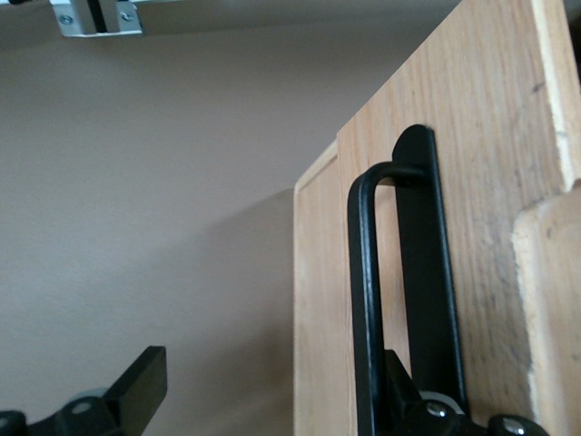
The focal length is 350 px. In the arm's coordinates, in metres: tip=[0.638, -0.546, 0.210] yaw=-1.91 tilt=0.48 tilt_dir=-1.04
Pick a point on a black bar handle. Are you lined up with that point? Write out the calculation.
Black bar handle: at (367, 300)
Going straight down, the gripper lands at: (216, 312)
Offset right in the picture ≈ 0.025 m
Offset up in the picture ≈ 0.016 m
Picture right, in the arm's axes = (cos(yaw), sin(yaw)) = (cos(-1.91), sin(-1.91)) = (-0.333, -0.943)
Picture up, in the arm's axes = (-sin(yaw), cos(yaw)) = (0.943, -0.333)
Move = offset right * picture right + offset up * picture up = 0.025 * (-0.333, -0.943) + 0.016 * (0.943, -0.333) = (0.007, -0.029) m
Target = tip + move = (0.638, -0.546) + (0.007, -0.029) = (0.645, -0.575) m
Distance to move = sqrt(0.007^2 + (-0.029)^2) = 0.030 m
Lined up (within 0.02 m)? 0.030 >= 0.02, so no
